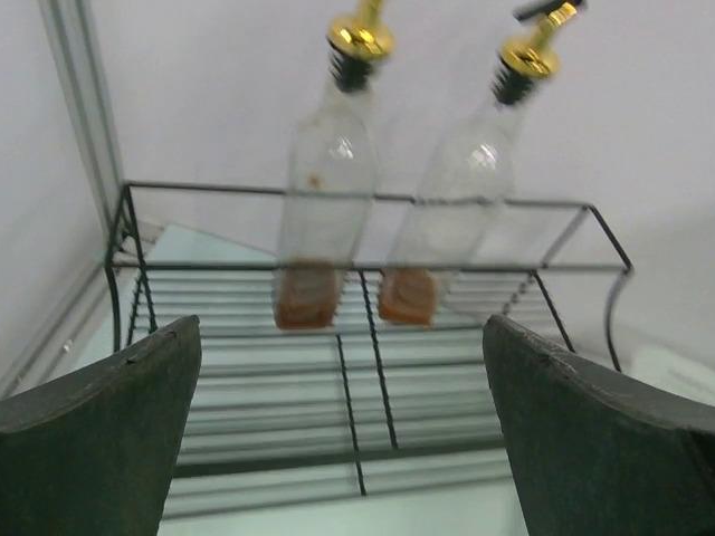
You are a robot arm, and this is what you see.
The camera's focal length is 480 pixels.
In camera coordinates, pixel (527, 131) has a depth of 0.46 m.
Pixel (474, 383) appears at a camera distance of 0.61 m.
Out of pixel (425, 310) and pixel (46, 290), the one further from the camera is pixel (46, 290).
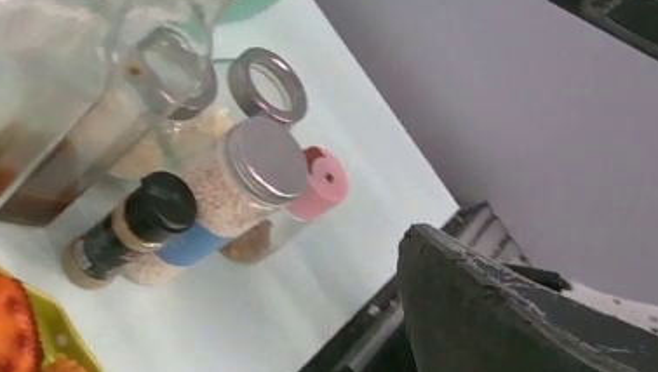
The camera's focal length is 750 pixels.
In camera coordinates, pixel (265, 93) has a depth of 0.57 m.
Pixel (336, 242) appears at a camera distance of 0.72 m.
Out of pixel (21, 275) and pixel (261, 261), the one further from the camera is pixel (261, 261).
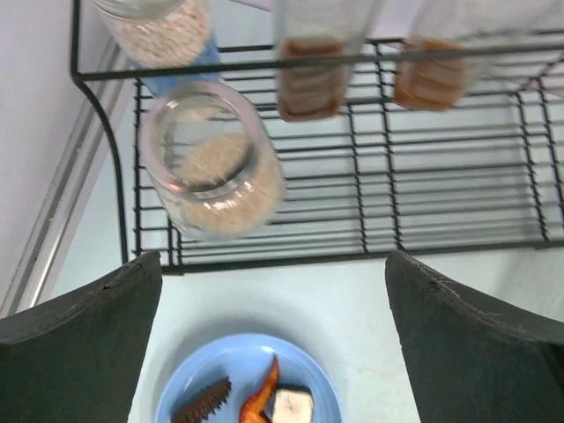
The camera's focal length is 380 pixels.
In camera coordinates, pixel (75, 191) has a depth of 0.47 m.
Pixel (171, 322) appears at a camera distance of 0.43 m.
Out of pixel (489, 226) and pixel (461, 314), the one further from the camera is pixel (489, 226).
